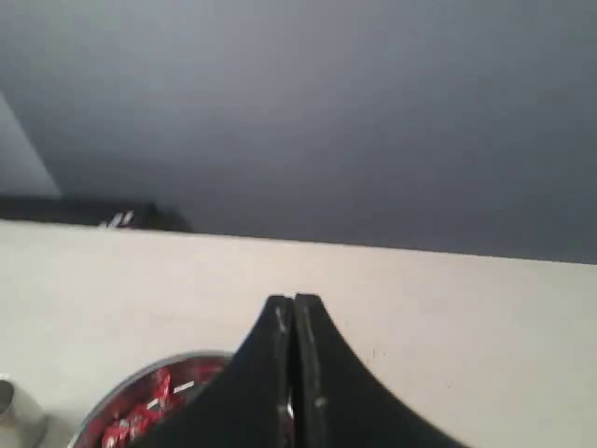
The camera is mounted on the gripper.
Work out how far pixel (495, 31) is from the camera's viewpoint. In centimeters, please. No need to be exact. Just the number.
63
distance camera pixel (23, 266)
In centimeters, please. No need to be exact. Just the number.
73
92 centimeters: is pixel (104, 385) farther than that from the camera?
no
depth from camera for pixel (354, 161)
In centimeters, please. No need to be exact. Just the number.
83
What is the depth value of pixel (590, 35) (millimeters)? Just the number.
606
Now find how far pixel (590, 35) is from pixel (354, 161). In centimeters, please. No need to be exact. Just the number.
39
